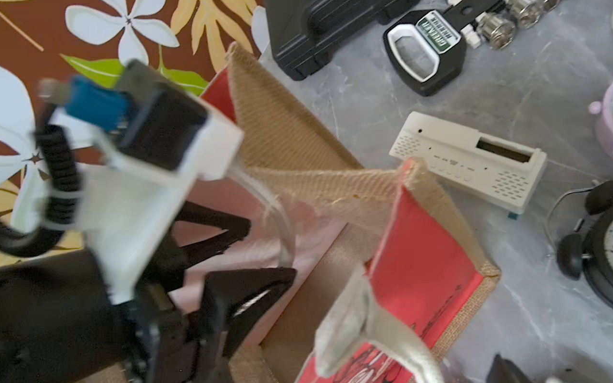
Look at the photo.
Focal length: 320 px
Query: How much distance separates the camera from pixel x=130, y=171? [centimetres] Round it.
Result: 15
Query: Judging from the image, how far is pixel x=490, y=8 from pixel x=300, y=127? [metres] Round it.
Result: 0.31
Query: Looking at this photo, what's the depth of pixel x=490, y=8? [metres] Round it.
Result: 0.37
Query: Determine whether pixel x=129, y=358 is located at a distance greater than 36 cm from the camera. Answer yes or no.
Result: No.
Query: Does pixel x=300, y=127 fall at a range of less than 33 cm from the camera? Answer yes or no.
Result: Yes.
